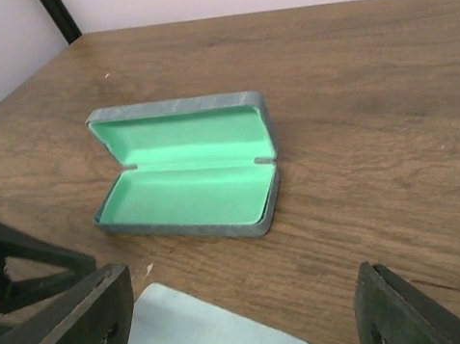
Prompt: Give the distance from the end effector fingertips to the light blue cloth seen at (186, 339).
Response: 7.0 inches

Prompt: Exercise: find the lateral displacement from the fingertips to the case seen at (197, 156).
Response: left: 1.6 inches

Prompt: Looking down the gripper's axis, how far ahead of the tips is the case seen at (197, 156)?
Response: 9.4 inches

